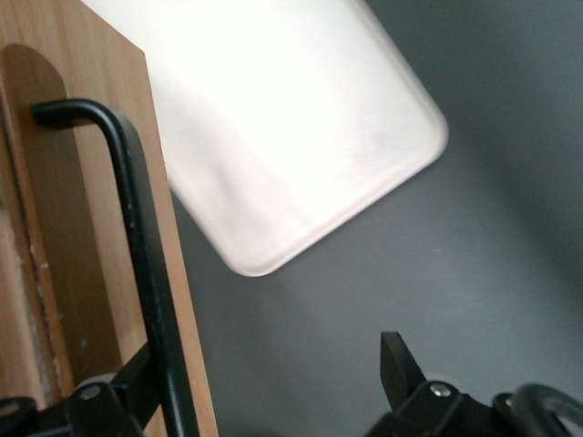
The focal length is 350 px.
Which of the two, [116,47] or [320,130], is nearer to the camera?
[116,47]

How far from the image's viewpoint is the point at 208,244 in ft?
1.30

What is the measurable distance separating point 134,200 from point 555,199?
39.8 cm

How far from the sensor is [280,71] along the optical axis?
36.7 cm

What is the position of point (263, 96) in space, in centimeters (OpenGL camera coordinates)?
(-3.4, 13.0, -37.1)

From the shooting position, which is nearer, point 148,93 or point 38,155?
point 38,155

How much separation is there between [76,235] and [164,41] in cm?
31.5

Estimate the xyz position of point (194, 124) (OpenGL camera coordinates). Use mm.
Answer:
(-110, 104, -382)

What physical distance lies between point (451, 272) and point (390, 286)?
6.6 cm

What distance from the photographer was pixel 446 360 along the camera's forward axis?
1.259ft

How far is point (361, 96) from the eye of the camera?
0.36 metres

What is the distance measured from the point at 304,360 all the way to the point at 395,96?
0.30 meters

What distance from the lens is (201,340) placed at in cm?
41.1

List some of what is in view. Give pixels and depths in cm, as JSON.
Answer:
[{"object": "handle", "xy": [138, 237], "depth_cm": 12.1}]

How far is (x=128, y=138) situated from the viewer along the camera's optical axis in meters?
0.12

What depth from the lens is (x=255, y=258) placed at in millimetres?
392

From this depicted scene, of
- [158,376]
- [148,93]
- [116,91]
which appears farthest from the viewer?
[148,93]

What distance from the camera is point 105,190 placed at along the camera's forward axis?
161mm
